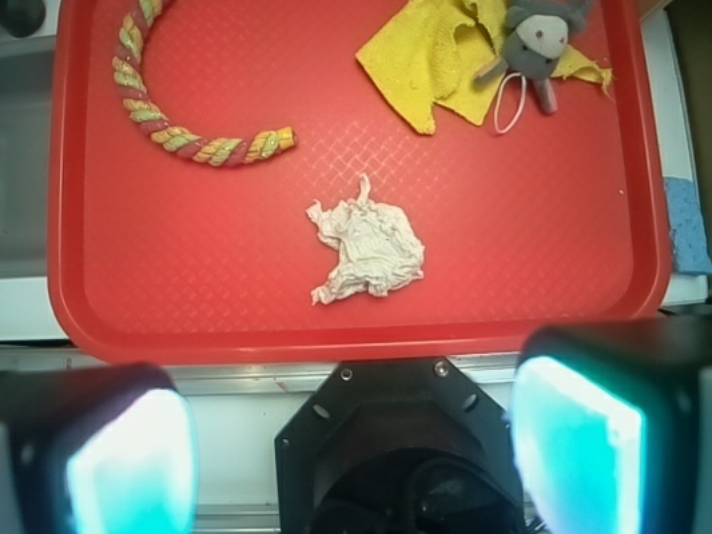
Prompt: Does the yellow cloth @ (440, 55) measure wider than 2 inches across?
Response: yes

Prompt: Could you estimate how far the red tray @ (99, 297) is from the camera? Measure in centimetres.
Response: 29.1 centimetres

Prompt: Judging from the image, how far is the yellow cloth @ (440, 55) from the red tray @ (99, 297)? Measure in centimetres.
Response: 28.1 centimetres

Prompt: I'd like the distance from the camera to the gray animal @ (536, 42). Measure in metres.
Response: 0.271 metres

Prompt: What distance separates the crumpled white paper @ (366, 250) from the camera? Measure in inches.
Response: 10.9 inches

